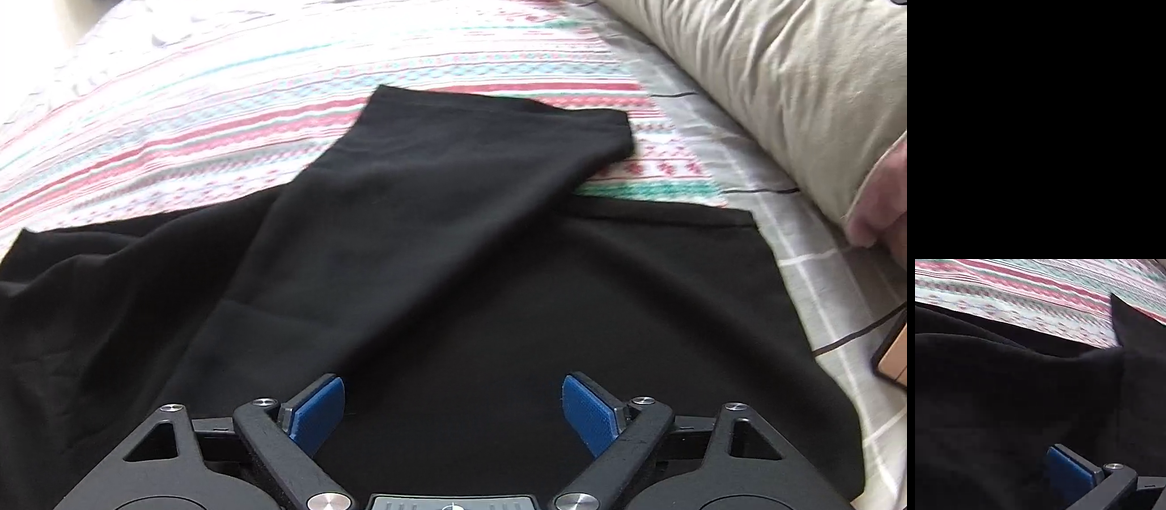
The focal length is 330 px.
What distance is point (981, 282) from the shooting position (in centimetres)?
34.6

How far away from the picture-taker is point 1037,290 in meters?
0.391

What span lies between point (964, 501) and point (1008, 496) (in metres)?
0.030

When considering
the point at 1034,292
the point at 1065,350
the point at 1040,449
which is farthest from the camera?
the point at 1034,292

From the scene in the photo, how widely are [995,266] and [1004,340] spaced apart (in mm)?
156

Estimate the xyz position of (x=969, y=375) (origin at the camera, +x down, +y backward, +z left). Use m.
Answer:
(-0.007, -0.247, 0.053)

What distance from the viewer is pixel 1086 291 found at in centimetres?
45.2

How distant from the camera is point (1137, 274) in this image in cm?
62.1

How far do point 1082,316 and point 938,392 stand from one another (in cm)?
23.2

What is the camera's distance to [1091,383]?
0.999ft

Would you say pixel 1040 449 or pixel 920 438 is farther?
pixel 1040 449

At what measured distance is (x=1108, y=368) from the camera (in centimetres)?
32.8

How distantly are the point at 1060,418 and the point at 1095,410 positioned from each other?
4.1cm

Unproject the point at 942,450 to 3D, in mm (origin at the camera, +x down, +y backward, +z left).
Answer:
(42, -199, 61)

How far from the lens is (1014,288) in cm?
37.2

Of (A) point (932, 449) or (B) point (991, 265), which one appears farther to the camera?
(B) point (991, 265)

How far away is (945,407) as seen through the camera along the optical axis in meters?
0.221

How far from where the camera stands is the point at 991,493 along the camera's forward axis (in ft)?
0.645

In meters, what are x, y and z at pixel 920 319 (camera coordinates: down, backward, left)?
(-0.050, -0.239, 0.092)

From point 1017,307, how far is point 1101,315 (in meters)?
0.130

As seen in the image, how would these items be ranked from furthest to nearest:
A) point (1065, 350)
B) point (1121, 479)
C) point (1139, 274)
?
point (1139, 274) > point (1065, 350) > point (1121, 479)

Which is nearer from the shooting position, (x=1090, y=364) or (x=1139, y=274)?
(x=1090, y=364)

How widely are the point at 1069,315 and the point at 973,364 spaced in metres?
0.172
